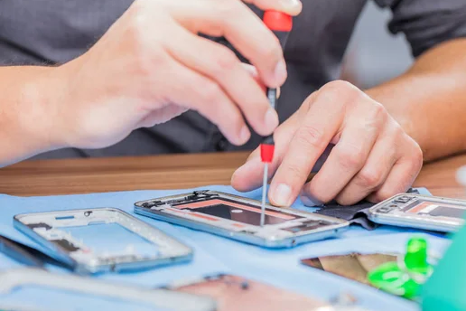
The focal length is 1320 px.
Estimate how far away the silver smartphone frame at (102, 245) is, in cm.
91.4
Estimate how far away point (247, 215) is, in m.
0.99
